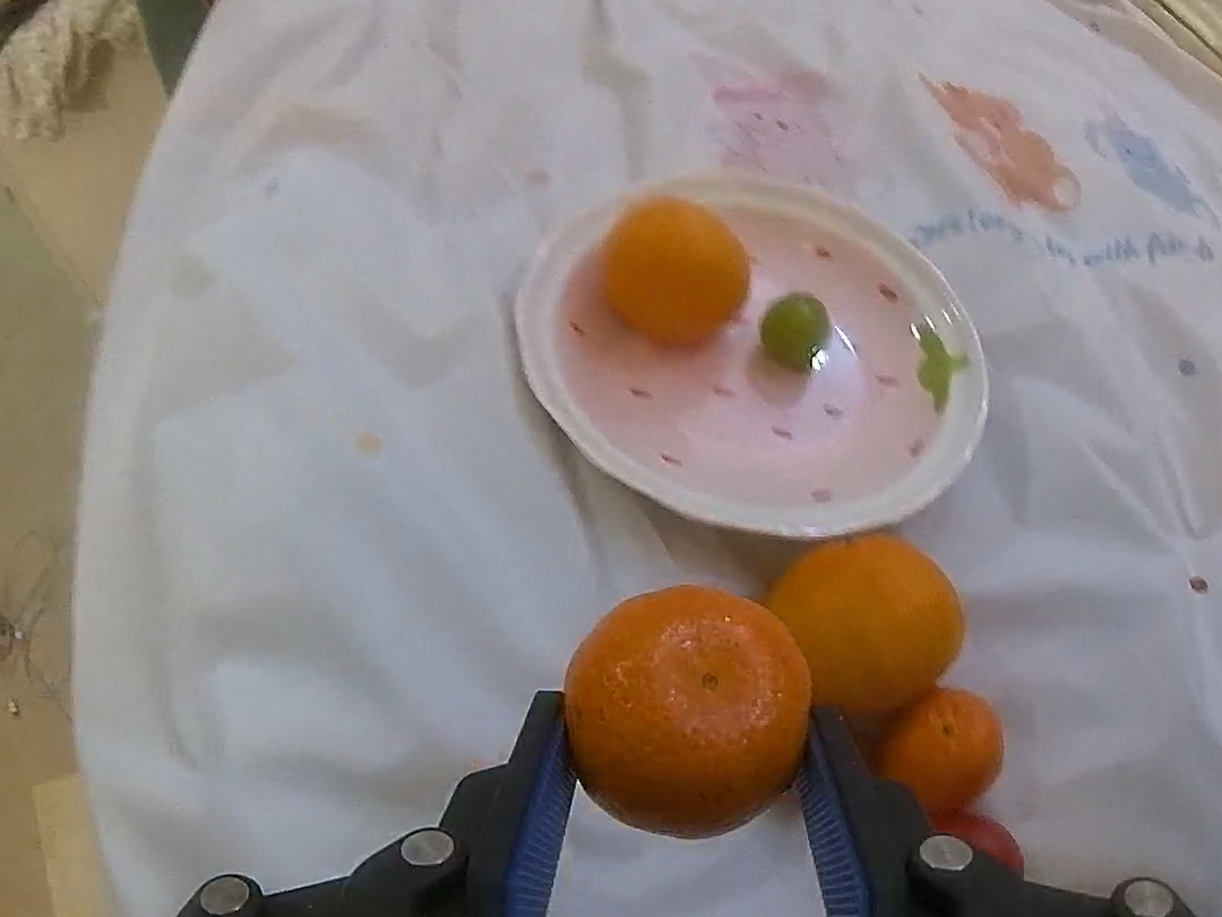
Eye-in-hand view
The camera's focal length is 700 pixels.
Of the small mandarin at x=945, y=746 and the green grape at x=792, y=330, which has the smaller depth?
Options: the small mandarin | the green grape
the small mandarin
Would you mind estimating how wide the green grape at x=792, y=330 is?
Options: 6.0 cm | 0.7 cm | 3.0 cm | 1.5 cm
3.0 cm
The small mandarin at x=945, y=746 is how far from the pink plate at x=917, y=497?
Options: 16.6 cm | 9.2 cm
9.2 cm
How far into the scene is the pink plate at x=917, y=497, counting from the camera?
Options: 71.9 cm | 42.0 cm | 24.5 cm
24.5 cm
